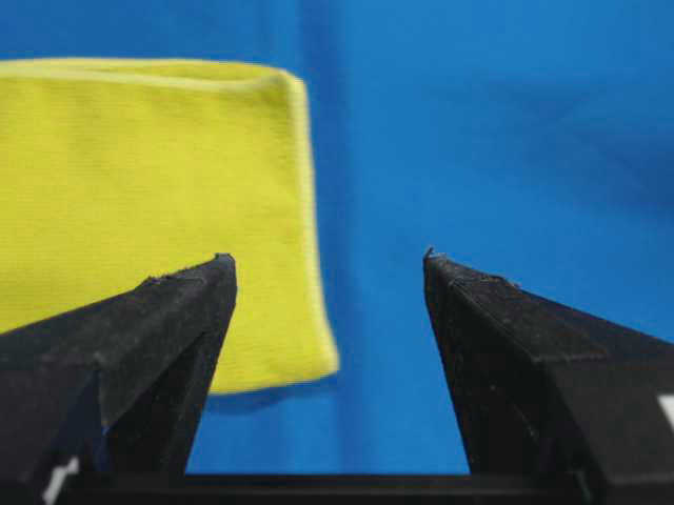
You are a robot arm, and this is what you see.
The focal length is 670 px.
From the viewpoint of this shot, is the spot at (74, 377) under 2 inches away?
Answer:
No
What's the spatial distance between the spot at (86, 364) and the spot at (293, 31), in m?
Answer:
0.235 metres
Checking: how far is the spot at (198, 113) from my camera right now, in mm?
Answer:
That's 261 millimetres.
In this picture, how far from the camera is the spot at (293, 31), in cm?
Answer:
Depth: 28.8 centimetres.
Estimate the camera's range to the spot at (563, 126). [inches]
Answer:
Around 11.6 inches.
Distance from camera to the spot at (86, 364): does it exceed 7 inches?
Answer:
No
